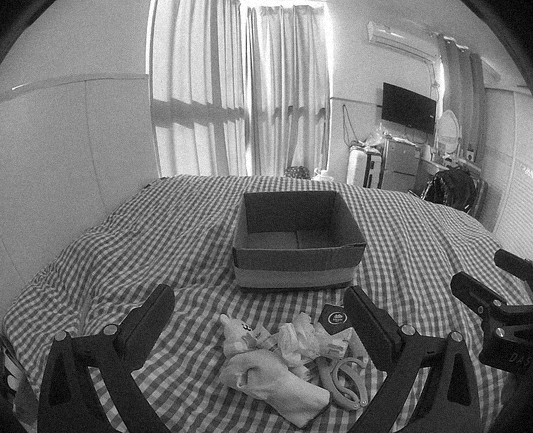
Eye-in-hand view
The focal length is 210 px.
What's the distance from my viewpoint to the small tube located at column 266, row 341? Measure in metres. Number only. 0.271
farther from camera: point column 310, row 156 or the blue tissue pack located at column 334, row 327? point column 310, row 156
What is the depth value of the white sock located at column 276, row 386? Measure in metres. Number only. 0.167
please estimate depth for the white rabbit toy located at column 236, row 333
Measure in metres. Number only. 0.258
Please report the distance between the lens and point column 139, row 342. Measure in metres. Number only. 0.064
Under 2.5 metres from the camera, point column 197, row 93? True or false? true
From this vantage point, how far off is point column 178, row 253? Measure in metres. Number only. 0.435
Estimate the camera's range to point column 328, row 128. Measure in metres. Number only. 2.022
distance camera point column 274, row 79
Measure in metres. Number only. 1.879
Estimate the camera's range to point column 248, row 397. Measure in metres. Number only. 0.193
